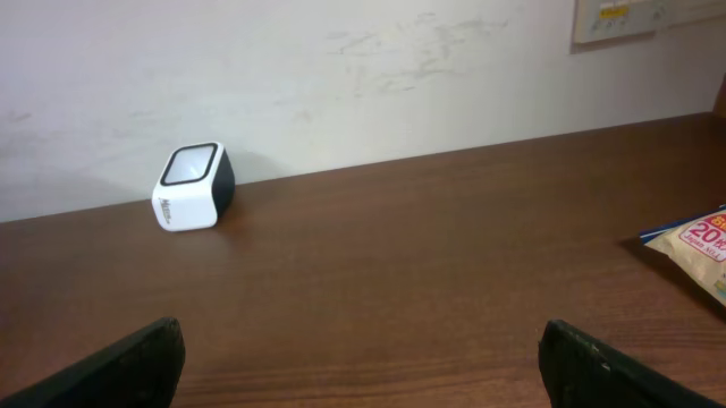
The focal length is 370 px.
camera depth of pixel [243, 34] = 54.0 cm
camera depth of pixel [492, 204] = 45.7 cm
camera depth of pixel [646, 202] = 40.9 cm
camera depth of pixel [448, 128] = 61.2 cm
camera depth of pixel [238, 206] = 56.8 cm
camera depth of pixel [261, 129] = 60.9 cm
